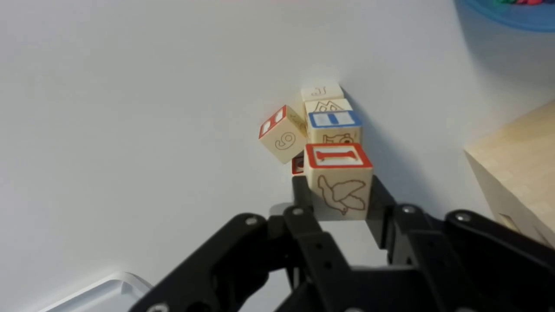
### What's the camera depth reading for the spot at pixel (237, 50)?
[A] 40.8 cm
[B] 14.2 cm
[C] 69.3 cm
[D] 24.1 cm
[D] 24.1 cm

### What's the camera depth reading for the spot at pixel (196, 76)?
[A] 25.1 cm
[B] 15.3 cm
[A] 25.1 cm

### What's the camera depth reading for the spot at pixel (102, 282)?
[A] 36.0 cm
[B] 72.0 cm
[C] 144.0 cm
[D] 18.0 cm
[A] 36.0 cm

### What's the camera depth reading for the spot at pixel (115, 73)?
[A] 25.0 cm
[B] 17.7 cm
[A] 25.0 cm

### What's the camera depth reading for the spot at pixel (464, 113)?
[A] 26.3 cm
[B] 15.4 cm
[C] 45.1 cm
[A] 26.3 cm

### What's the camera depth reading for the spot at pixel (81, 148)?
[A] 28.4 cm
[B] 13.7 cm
[A] 28.4 cm

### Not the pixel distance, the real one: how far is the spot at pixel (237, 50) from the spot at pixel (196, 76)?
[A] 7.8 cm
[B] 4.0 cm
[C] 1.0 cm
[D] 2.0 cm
[B] 4.0 cm

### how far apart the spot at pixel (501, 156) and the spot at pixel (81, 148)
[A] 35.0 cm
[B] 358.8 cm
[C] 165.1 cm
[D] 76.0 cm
[A] 35.0 cm

